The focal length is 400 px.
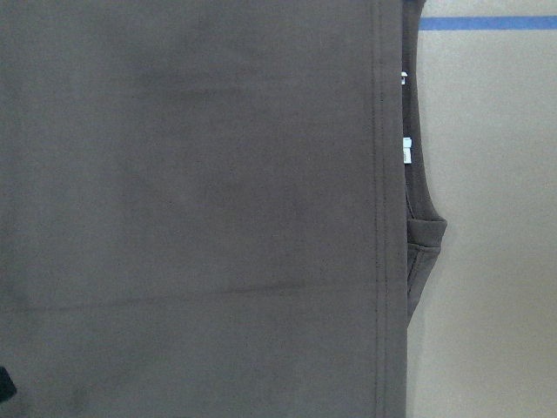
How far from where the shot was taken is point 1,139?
1.090 feet

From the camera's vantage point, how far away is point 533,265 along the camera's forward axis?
279 millimetres

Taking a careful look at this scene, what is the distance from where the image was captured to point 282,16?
31.2 cm

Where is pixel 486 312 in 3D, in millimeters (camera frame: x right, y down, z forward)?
(144, 73, 280)

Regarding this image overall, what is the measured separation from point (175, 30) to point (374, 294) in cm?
25.6

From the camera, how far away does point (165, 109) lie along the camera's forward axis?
0.317 m

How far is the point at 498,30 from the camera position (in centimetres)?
29.3

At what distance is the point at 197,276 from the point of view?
30.4 centimetres

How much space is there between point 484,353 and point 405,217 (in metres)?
0.108

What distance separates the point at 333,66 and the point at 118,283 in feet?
0.765

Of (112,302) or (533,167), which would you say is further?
(112,302)

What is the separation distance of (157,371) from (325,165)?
0.656 ft

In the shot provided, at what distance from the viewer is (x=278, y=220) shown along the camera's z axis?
299 mm

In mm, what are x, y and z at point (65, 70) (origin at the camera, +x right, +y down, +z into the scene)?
(-176, -113, 330)

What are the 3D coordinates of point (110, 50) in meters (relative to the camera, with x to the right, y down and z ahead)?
(-0.137, -0.128, 0.326)

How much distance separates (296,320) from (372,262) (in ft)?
0.229

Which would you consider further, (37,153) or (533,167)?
(37,153)

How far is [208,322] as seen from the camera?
30.0 centimetres

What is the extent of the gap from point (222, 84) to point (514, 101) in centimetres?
21.6

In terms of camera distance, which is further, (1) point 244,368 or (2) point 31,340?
(2) point 31,340

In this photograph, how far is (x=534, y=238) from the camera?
0.280m
